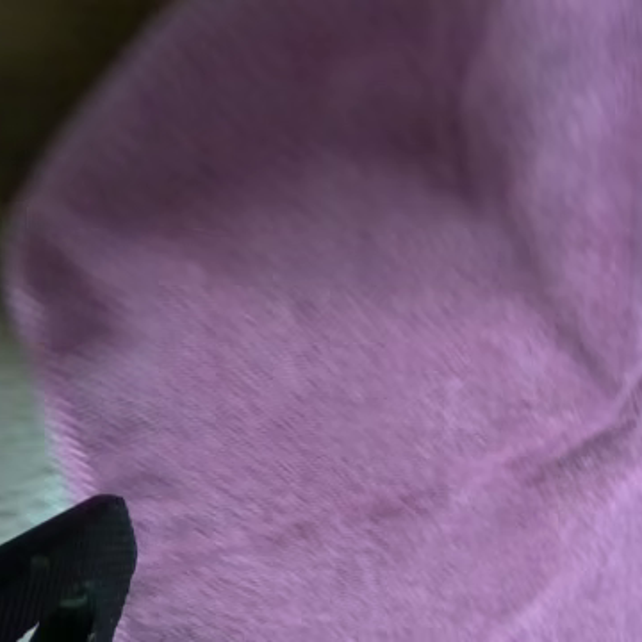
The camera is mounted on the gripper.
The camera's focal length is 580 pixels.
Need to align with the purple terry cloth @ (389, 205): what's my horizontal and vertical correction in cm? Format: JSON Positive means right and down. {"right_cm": 0.0, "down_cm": -3.2}
